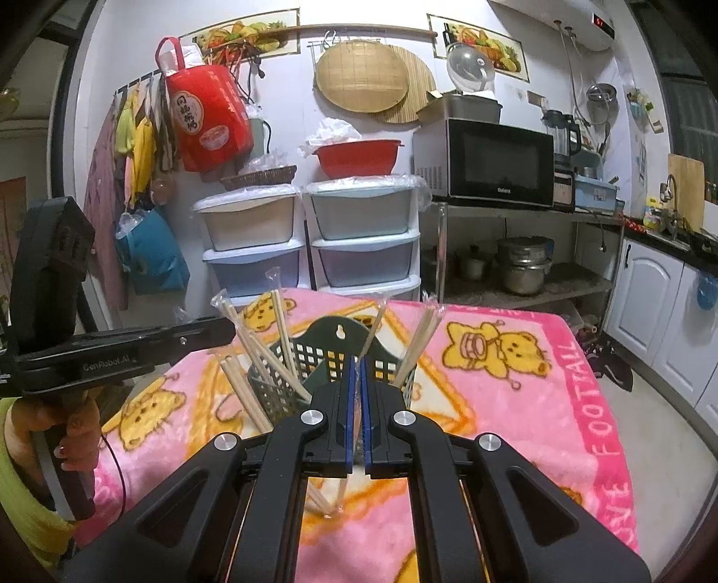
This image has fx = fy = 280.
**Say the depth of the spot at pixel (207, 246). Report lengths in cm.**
roughly 83.4 cm

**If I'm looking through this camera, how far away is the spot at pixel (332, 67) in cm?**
roughly 83.1 cm

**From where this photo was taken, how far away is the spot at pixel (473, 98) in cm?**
roughly 64.6 cm

